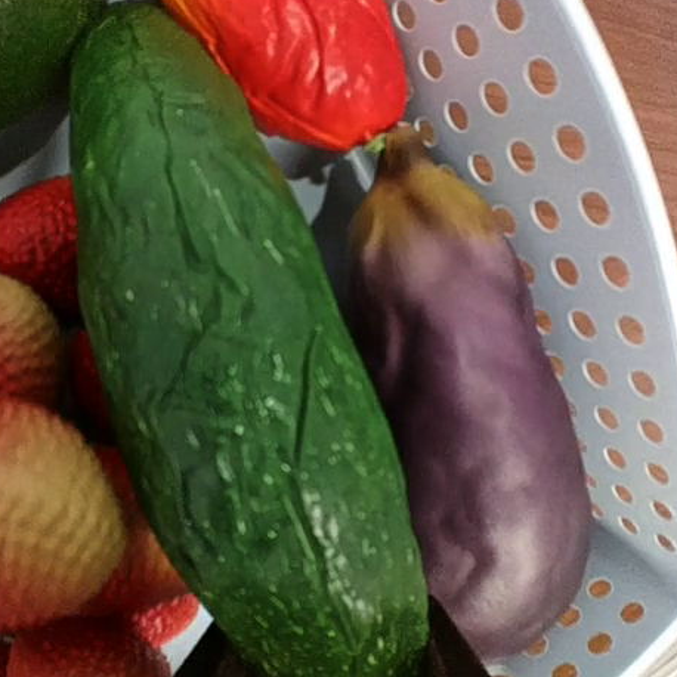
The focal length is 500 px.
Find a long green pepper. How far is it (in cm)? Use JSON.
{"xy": [243, 392], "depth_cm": 5.9}
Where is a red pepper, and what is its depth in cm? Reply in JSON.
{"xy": [302, 58], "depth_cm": 9.2}
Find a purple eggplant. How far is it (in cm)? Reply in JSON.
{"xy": [478, 436], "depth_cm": 10.2}
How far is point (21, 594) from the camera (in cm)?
5.2
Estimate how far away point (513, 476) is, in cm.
10.3
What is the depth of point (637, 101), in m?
0.179
